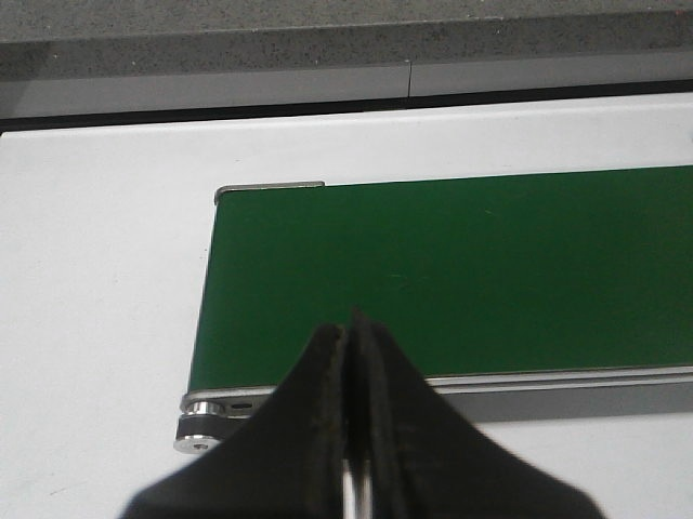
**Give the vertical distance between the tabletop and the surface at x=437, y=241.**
It's 2.6 inches up.

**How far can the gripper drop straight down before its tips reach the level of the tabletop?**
The drop is 9.1 inches.

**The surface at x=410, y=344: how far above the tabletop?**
It's 2.6 inches up.

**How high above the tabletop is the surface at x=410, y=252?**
Its height is 2.6 inches.

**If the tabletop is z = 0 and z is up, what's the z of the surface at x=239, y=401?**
Its height is 2.4 inches.

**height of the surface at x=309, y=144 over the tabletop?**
Its height is 0.0 inches.

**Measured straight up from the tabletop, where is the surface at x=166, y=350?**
Its height is 0.0 inches.

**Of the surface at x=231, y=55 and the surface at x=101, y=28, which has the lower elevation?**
It's the surface at x=231, y=55.

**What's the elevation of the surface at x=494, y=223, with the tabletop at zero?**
It's 2.6 inches up.

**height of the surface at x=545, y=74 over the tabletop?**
It's 1.1 inches up.

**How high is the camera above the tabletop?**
It's 13.5 inches up.

